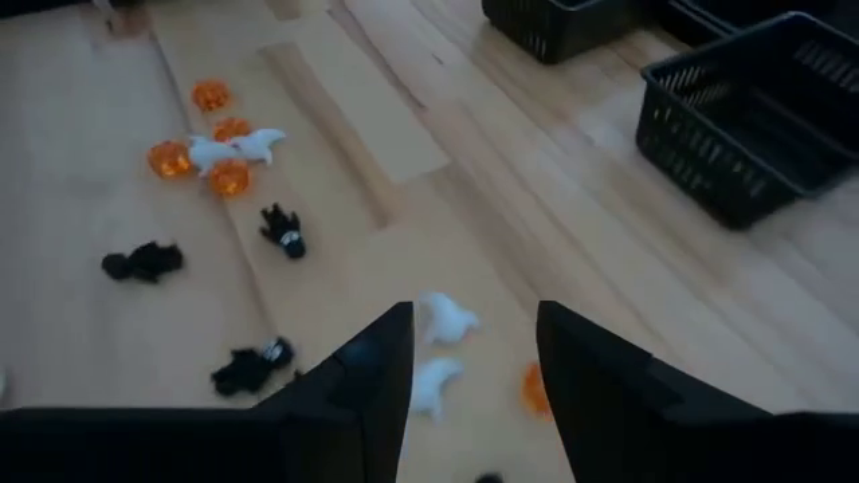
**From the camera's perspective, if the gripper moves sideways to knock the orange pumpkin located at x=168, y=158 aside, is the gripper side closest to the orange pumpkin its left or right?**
Left

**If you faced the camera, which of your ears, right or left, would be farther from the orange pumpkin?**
Left

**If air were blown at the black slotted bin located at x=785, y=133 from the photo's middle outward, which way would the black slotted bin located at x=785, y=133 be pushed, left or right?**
Right

